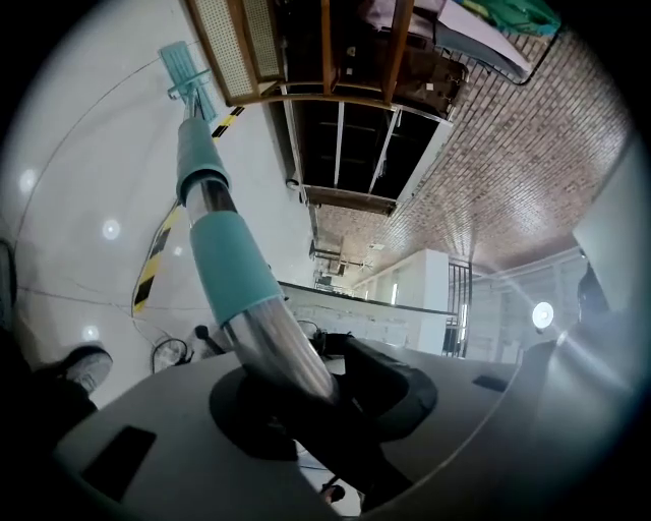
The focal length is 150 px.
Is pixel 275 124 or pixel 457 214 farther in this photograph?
pixel 457 214

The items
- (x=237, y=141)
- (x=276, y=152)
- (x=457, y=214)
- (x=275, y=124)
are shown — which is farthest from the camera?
(x=457, y=214)

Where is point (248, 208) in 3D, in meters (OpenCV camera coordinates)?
(-0.452, -0.309, 0.814)

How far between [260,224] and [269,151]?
493mm

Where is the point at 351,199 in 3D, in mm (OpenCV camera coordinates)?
(236, -576, 1380)

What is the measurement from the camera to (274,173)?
38.80 inches

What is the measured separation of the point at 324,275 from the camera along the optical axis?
12.637 feet

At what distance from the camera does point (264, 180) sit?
35.58 inches

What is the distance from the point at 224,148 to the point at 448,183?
2.056 meters

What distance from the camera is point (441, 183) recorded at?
1.399 metres

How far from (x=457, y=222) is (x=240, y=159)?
9.165ft

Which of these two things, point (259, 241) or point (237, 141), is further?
point (259, 241)

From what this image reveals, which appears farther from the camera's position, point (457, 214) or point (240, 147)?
point (457, 214)

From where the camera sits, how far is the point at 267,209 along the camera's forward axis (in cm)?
102.8

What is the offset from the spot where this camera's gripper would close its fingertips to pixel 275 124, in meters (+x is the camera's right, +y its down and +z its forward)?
(-0.346, -0.955, 0.680)

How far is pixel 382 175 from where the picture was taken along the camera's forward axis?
116.3cm

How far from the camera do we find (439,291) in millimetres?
2793

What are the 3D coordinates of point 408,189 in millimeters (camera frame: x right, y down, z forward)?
(644, -560, 1061)

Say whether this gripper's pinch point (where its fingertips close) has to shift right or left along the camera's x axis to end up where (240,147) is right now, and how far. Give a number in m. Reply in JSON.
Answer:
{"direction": "left", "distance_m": 0.428}

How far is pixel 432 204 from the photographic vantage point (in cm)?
174.0

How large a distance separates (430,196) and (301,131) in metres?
1.676

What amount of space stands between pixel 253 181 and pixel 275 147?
0.338 m

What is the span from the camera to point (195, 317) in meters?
0.521

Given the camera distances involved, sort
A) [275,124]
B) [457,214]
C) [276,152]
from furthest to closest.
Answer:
[457,214]
[276,152]
[275,124]

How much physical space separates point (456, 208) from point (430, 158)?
1451mm

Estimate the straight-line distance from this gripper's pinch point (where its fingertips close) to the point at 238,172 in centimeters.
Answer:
85.8
